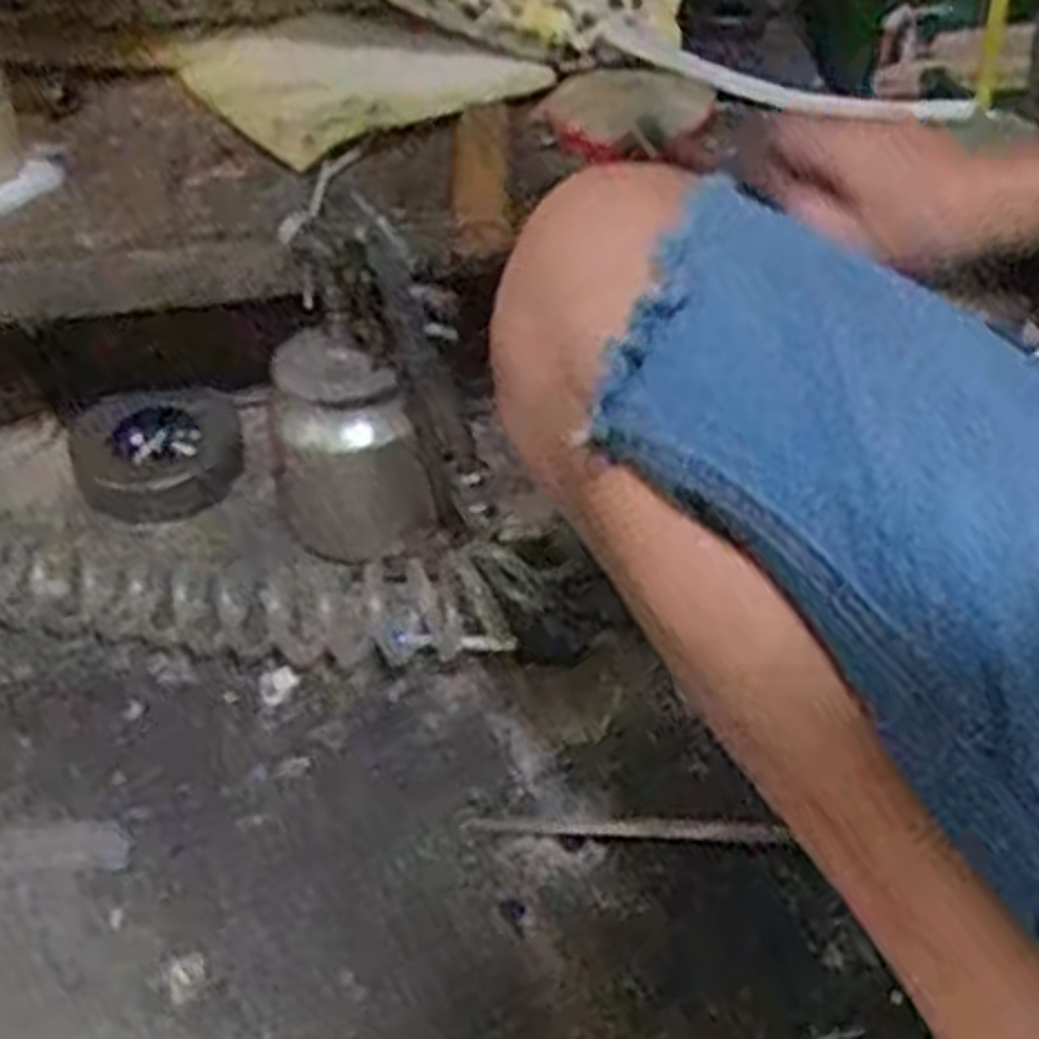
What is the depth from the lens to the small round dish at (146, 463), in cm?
88.7
